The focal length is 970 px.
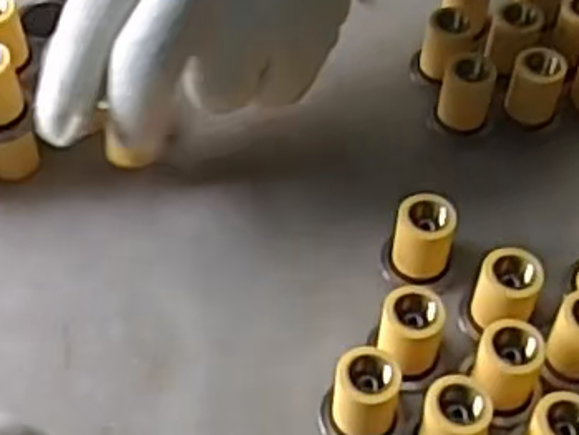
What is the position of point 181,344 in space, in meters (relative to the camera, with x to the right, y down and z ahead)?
(-0.042, 0.049, 0.376)

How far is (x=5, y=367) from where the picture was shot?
0.365 meters

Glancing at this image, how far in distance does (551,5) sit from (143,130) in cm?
21.4

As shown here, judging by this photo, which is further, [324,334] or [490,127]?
[490,127]

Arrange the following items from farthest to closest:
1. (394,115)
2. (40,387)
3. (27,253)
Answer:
(394,115) > (27,253) > (40,387)

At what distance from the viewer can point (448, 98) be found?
0.434m

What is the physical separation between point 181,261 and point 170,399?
0.062 metres

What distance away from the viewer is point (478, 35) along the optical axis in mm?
466

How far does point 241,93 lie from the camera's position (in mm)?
372

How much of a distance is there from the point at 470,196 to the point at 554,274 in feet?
0.167

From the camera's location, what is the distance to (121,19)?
347mm

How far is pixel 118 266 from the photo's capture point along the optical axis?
15.65 inches

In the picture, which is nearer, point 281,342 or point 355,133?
point 281,342

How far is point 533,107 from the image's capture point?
0.435 m

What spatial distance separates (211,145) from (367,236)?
8.2 centimetres

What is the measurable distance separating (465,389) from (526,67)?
164mm

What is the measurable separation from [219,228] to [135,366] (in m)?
0.072

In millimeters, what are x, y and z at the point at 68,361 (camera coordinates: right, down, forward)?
(-84, 55, 369)

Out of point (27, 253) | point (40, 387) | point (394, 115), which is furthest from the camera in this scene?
point (394, 115)

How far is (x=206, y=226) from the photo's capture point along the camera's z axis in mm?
410

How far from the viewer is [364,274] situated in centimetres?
39.7

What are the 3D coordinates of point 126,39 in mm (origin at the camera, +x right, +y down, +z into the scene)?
(-58, -64, 345)
